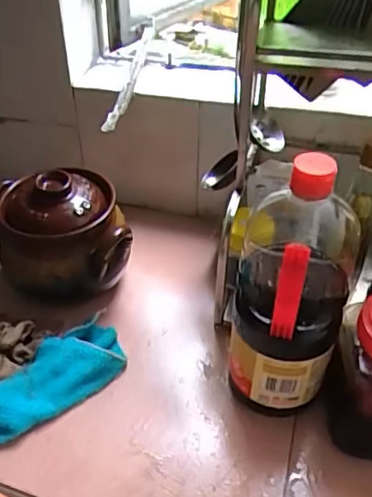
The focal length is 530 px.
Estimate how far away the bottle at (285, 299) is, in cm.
55.3
